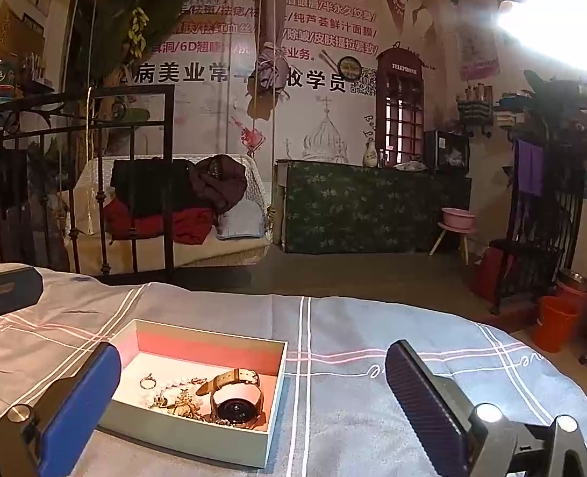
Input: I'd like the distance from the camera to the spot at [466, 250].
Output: The camera is separated from the spot at [466, 250] by 2.67m.
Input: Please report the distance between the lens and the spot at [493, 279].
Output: The camera's distance to the spot at [493, 279] comes out to 1.82m.
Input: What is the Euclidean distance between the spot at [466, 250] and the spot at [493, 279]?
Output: A straight line from the spot at [466, 250] to the spot at [493, 279] would be 0.90m long.
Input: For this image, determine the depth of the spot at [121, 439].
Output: The spot at [121, 439] has a depth from the camera of 0.24m.
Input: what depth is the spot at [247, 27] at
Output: The range from the camera to the spot at [247, 27] is 2.53m.
